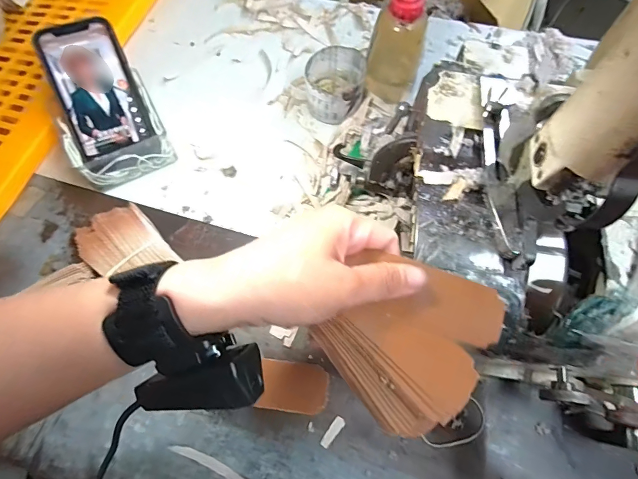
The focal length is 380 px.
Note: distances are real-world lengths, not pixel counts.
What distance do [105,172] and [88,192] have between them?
37mm

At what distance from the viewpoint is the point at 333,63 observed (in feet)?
1.485

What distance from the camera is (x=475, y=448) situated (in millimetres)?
341

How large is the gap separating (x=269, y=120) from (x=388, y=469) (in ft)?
1.260

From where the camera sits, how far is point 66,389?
0.670 ft

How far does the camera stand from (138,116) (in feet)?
1.338

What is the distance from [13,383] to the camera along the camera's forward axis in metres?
0.185

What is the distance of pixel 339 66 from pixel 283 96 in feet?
0.246

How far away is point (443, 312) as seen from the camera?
0.227 meters

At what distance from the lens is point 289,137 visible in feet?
1.472

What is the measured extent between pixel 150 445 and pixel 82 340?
202mm

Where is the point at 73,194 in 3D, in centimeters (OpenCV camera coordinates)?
(-26.4, -4.8, 41.0)

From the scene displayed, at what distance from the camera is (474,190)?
27.8cm

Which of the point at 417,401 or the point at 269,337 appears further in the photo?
the point at 269,337

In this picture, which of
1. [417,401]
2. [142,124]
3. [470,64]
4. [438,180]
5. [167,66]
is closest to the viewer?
[417,401]

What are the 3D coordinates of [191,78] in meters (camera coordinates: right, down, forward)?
(-0.160, -0.202, 0.479)

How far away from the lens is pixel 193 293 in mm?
187

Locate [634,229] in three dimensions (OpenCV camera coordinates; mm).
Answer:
(218, -7, 264)

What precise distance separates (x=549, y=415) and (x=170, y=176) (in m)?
0.450

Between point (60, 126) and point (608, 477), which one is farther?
point (60, 126)

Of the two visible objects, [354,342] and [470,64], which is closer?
[354,342]

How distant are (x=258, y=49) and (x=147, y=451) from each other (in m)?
0.468

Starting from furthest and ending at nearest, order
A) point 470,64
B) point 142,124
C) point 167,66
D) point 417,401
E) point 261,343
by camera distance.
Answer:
point 167,66
point 142,124
point 261,343
point 470,64
point 417,401
